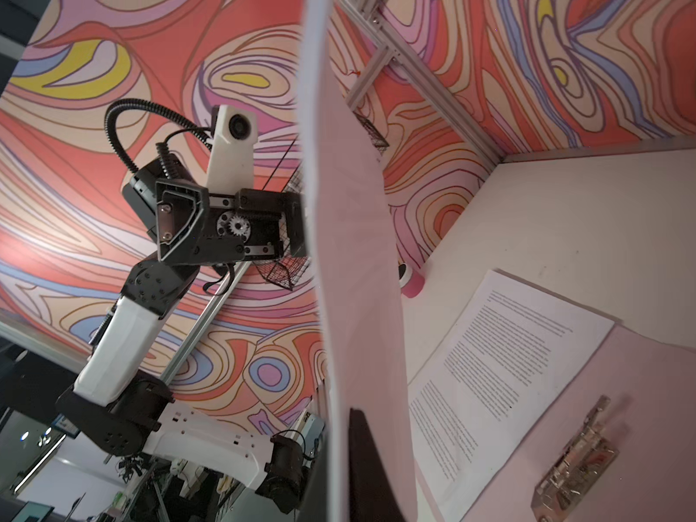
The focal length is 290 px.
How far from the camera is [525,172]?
621 millimetres

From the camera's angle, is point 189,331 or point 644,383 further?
point 189,331

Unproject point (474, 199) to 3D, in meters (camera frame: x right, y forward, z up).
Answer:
(0.311, 0.726, 0.141)

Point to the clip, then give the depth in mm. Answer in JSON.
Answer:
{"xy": [576, 470], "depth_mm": 289}

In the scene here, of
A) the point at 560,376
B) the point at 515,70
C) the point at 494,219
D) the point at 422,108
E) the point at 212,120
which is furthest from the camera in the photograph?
the point at 422,108

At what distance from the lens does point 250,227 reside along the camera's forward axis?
12.05 inches

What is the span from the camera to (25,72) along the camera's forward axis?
0.565 m

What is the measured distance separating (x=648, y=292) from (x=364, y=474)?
41.5 centimetres

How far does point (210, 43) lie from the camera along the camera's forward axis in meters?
0.616

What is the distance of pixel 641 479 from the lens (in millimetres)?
253

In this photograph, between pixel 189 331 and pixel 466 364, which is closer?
pixel 466 364

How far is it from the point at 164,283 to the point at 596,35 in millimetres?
624

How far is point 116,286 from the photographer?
0.691m

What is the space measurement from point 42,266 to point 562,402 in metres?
0.994

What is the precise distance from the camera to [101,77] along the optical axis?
59.2cm

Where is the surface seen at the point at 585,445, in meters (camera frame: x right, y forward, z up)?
(0.236, 0.294, -0.172)

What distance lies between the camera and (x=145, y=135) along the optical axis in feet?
2.079

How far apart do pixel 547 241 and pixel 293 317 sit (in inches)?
23.46
